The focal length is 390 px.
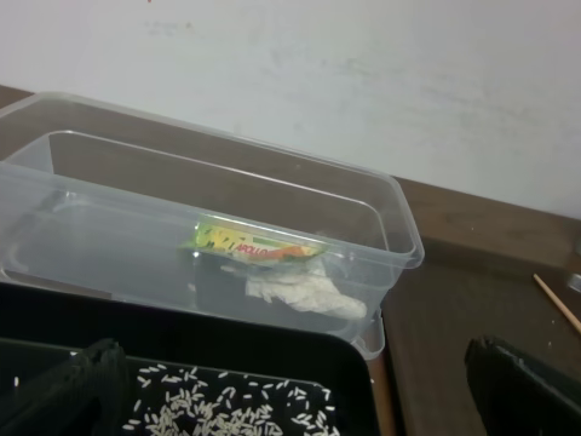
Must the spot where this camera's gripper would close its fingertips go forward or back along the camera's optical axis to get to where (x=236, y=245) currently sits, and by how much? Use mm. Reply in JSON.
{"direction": "forward", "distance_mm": 166}

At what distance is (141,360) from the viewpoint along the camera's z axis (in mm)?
259

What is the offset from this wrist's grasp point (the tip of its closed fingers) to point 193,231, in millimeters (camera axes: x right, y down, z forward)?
(-63, -25, 162)

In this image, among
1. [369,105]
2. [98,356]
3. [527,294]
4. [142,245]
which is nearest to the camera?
[98,356]

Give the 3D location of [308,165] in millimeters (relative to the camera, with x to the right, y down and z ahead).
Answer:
(16, -48, 359)

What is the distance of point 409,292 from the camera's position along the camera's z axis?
1.264 feet

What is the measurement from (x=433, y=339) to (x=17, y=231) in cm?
33.4

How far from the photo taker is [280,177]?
36.7 cm

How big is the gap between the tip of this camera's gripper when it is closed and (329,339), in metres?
0.175

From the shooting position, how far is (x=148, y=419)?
9.00 inches

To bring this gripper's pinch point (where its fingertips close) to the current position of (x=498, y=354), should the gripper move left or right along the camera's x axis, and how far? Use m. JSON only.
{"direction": "right", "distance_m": 0.043}

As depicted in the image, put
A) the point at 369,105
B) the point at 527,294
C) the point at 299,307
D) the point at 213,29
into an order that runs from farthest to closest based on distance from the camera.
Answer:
the point at 369,105, the point at 213,29, the point at 527,294, the point at 299,307

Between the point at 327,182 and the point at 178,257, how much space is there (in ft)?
0.518

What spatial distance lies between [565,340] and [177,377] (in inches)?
14.45

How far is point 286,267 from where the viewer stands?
0.887ft

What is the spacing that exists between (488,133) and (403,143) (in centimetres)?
12.6

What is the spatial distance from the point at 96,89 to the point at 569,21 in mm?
646

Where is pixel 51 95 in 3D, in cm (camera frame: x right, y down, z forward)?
(-19.7, -10.1, 32.4)

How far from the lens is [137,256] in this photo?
10.79 inches

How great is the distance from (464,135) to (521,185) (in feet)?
0.455

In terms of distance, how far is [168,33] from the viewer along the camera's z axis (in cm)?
52.2

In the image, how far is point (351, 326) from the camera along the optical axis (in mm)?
311

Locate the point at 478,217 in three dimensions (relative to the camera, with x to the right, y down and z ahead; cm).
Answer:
(27.4, -0.1, 56.8)

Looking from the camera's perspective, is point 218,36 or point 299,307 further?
point 218,36

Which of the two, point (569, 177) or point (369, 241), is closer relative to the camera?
point (369, 241)

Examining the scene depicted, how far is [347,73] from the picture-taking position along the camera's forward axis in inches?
21.34

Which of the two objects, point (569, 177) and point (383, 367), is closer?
point (383, 367)
